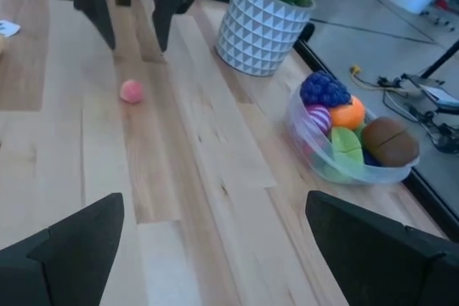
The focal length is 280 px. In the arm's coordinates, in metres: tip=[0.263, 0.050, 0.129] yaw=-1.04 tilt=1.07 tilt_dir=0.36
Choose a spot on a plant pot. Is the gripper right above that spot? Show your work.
Plant pot: pixel (263, 24)
Spot straight below the gripper: (148, 291)
Error right in the image ≈ 0.126 m
Error up in the image ≈ 0.361 m
Image right, in the arm's axes = (cos(yaw), sin(yaw)) = (cos(-1.04), sin(-1.04)) = (0.506, -0.862)
Image up, in the arm's axes = (-sin(yaw), cos(yaw)) = (0.862, 0.506)
Move = error right × image right + error up × image up = 0.126 × (0.506, -0.862) + 0.361 × (0.862, 0.506) = (0.375, 0.074) m
Target = tip + move = (0.263, 0.050) + (0.375, 0.074) = (0.638, 0.124) m
Length of the move = √(0.375² + 0.074²) = 0.382 m
Lined up (within 0.02 m)? 0.382 ≥ 0.02, so no
